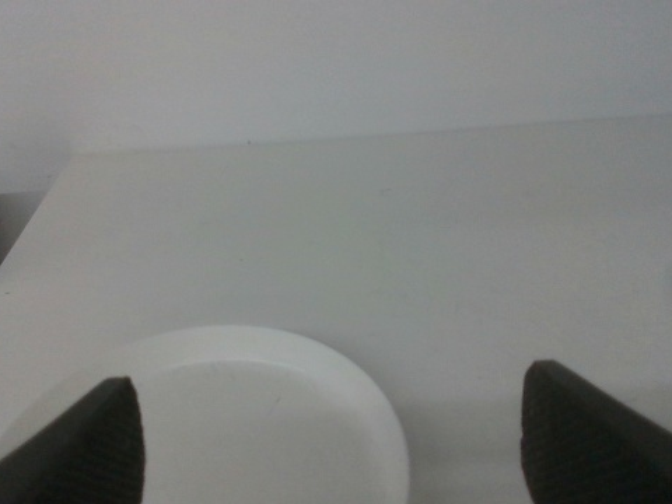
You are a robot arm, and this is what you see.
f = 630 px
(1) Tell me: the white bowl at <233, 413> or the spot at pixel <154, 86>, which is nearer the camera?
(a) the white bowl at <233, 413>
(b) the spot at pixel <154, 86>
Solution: a
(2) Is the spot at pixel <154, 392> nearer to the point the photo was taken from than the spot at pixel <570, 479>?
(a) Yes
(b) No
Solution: b
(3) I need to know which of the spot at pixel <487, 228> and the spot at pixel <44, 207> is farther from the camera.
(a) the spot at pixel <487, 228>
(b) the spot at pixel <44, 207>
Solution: b
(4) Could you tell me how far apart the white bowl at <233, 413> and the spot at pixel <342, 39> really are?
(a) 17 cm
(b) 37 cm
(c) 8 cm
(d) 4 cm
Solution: b
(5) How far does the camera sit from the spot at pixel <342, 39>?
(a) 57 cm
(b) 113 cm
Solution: a
